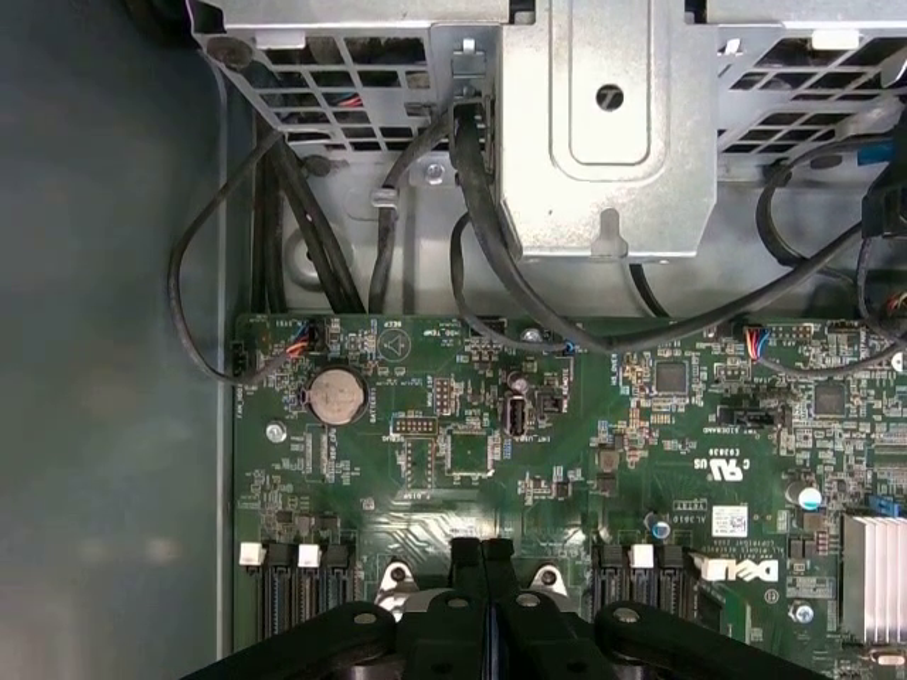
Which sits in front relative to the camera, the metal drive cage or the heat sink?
The metal drive cage
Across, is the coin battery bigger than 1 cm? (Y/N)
Y
